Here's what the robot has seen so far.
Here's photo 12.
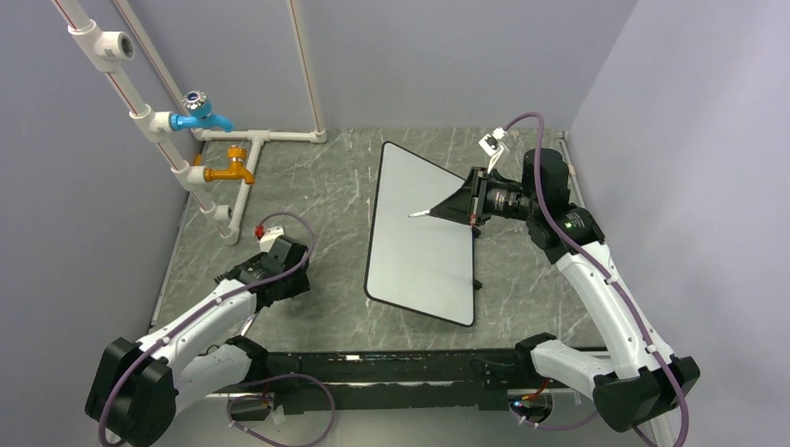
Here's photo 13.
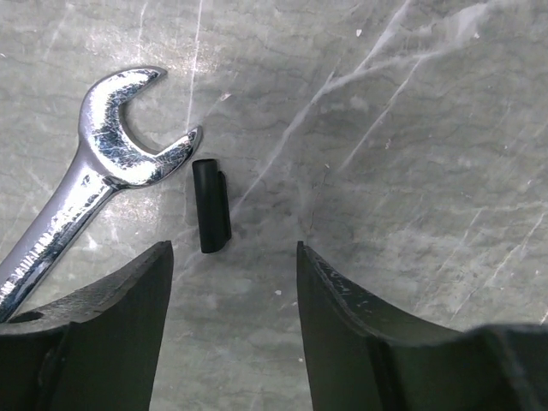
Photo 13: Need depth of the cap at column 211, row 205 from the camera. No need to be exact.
167 mm

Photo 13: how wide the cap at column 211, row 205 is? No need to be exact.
15 mm

